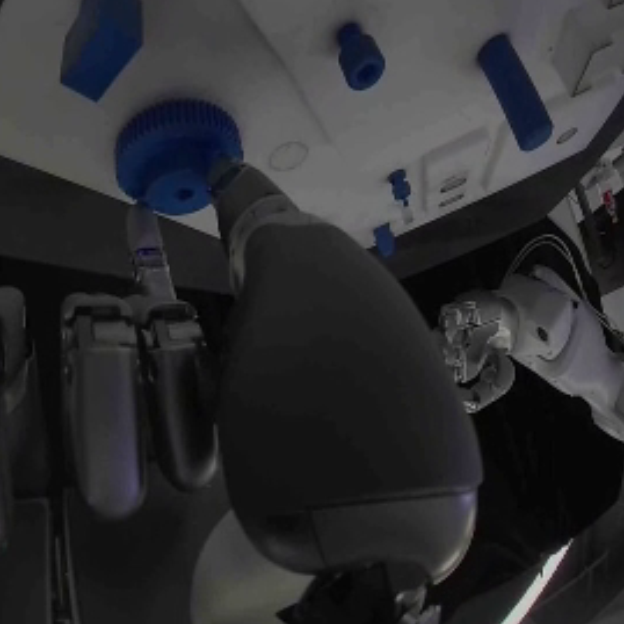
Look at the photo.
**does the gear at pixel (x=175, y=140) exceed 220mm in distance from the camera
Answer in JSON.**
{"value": false}

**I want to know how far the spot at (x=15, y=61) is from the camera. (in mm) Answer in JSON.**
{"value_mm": 54}

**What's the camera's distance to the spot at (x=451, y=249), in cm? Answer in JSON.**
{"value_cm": 58.0}

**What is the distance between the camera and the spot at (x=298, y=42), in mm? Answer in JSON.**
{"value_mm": 85}

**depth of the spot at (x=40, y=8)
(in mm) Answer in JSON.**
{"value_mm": 47}

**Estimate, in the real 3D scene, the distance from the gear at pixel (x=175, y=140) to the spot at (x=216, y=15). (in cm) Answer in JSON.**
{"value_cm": 4.4}

